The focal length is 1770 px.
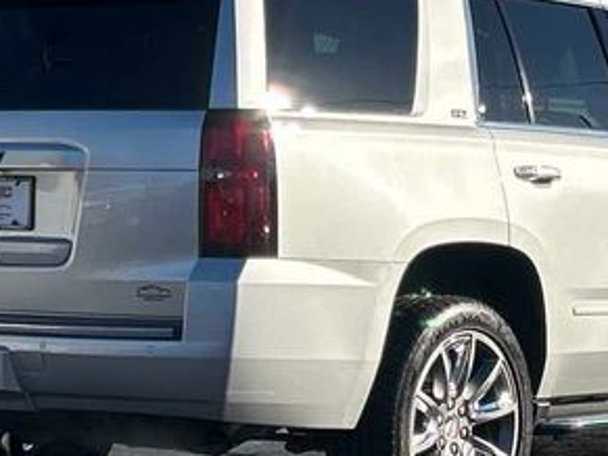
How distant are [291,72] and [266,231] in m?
0.58

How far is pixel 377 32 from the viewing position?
19.3ft

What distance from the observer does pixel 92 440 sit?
5789mm

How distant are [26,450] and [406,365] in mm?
2047

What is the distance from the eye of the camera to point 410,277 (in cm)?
591

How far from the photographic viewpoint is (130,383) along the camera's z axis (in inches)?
211

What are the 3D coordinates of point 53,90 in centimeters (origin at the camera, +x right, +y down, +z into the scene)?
(-80, -44, 567)

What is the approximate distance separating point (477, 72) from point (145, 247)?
4.85 ft

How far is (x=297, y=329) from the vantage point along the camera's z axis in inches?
210

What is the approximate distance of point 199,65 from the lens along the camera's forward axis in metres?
5.46

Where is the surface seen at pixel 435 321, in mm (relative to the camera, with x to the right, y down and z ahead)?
(431, 304, 5771)

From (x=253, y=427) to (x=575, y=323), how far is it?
1.45 metres

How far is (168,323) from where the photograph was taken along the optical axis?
5.29m

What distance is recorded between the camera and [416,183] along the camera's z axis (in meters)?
5.70

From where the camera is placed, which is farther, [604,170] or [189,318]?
[604,170]

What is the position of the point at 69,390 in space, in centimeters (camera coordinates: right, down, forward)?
(-72, 50, 547)

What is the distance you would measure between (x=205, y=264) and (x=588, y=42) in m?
2.21

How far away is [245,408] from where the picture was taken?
17.4 feet

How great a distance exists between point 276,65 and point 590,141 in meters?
1.51
